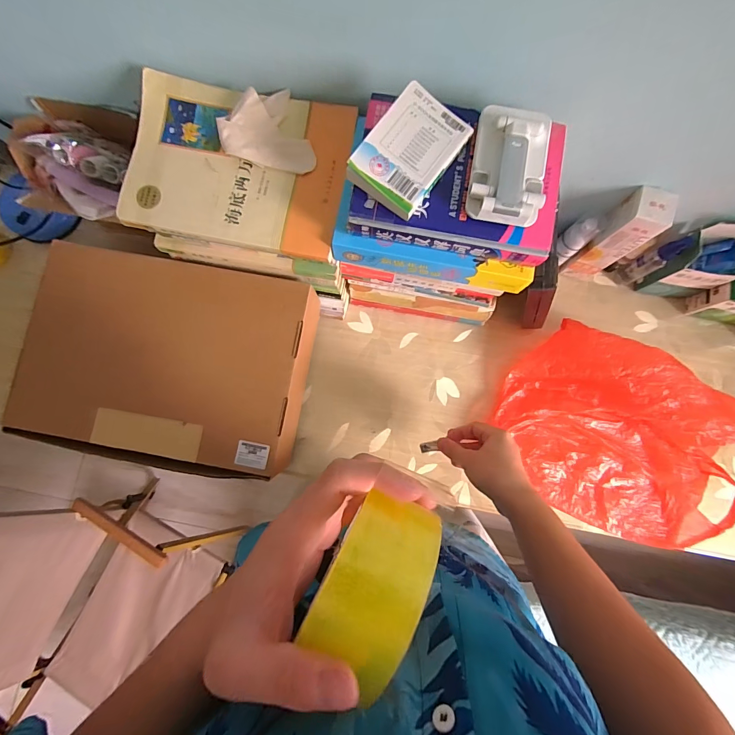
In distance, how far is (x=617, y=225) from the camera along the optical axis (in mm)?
472

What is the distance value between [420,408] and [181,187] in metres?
0.430

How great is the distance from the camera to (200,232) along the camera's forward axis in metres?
0.392

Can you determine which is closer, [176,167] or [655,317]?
[176,167]

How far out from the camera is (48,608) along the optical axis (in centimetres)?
91.4

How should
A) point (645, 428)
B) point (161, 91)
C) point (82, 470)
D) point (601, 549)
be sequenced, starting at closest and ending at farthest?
point (161, 91) → point (645, 428) → point (601, 549) → point (82, 470)

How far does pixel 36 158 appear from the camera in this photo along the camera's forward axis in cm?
45.9

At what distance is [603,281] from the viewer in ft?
2.015

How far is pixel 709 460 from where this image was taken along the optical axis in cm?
55.3

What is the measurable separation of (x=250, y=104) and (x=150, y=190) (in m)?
0.141

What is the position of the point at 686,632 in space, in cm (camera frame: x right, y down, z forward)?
(66.5, 55.2, 76.2)

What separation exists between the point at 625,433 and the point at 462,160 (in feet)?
1.591

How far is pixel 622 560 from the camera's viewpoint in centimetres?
105.8

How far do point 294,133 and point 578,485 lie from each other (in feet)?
2.011

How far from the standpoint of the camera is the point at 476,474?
1.380 feet

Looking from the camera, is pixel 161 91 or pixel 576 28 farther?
pixel 576 28

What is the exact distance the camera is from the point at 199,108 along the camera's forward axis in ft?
1.315

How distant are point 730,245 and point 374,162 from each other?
0.509m

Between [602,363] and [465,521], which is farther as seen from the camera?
[465,521]

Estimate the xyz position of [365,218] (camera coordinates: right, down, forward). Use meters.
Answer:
(-0.002, -0.139, 0.341)

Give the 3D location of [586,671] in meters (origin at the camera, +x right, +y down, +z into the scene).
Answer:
(0.188, 0.261, 0.314)

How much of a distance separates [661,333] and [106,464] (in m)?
1.659

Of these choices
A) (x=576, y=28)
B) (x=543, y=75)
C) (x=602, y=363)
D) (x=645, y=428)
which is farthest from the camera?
(x=543, y=75)
